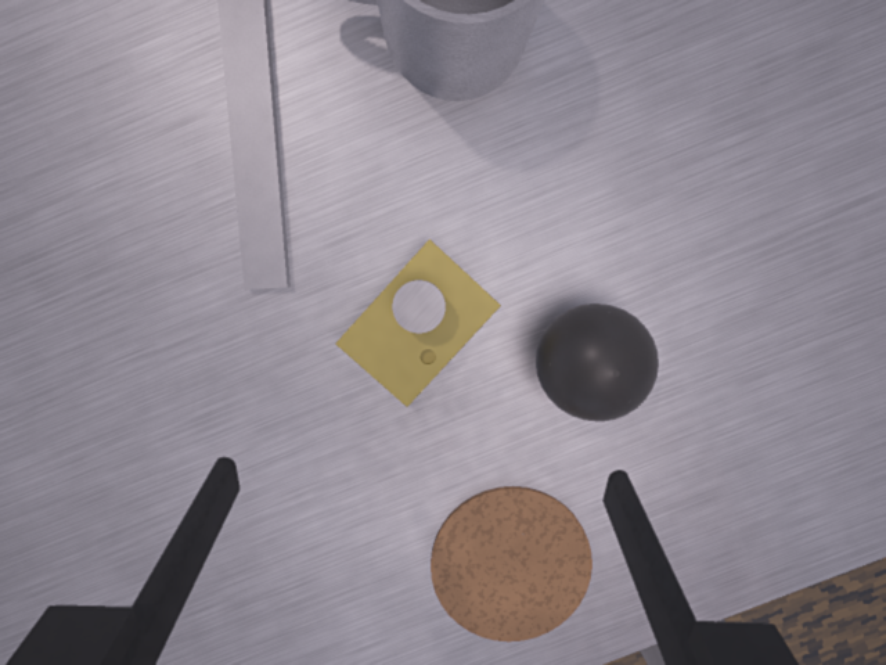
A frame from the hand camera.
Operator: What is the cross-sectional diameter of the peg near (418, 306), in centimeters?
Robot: 2.5
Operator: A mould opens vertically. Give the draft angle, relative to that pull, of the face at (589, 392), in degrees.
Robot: 60
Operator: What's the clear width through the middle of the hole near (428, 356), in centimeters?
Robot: 0.8
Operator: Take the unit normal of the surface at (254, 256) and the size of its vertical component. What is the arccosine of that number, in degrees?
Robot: 0
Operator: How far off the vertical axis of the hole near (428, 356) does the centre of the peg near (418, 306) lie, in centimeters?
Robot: 2.7
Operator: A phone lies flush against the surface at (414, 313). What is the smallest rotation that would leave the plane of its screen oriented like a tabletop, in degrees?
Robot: 0
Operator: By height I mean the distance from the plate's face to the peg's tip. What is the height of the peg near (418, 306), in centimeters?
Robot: 1.8
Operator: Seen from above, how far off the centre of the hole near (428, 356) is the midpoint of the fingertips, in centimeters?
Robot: 1.8
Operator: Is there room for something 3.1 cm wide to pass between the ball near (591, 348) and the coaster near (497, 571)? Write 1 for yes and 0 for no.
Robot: 1
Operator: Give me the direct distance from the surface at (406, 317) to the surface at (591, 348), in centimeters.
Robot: 8.5
